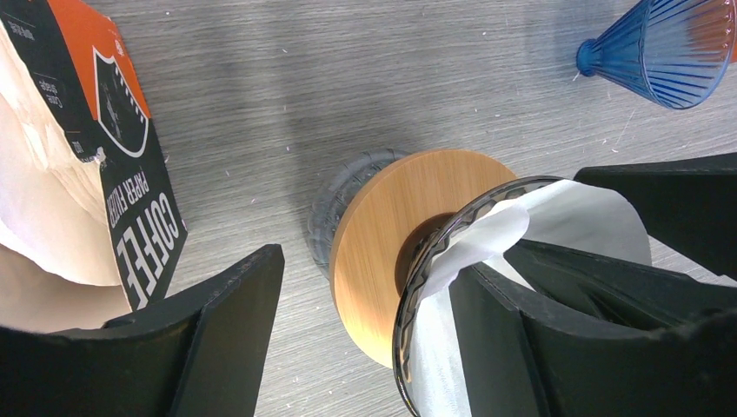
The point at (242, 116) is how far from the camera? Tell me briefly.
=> Relative to the camera, the point at (242, 116) sits at a depth of 24.4 cm.
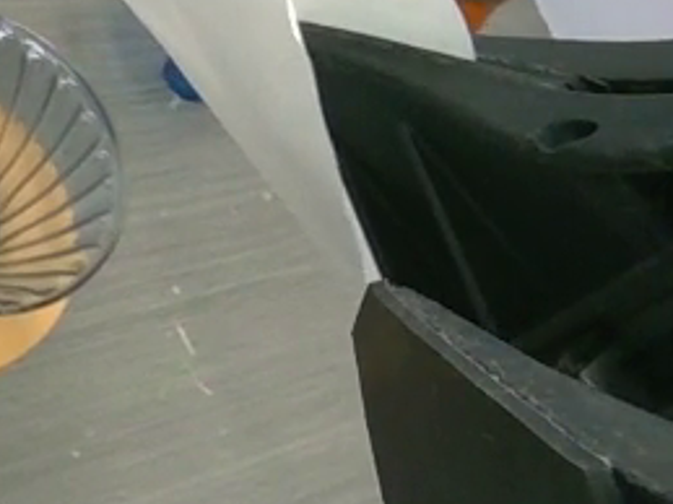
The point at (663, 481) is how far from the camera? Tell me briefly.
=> Relative to the camera, the point at (663, 481) sits at a depth of 9.0 cm.
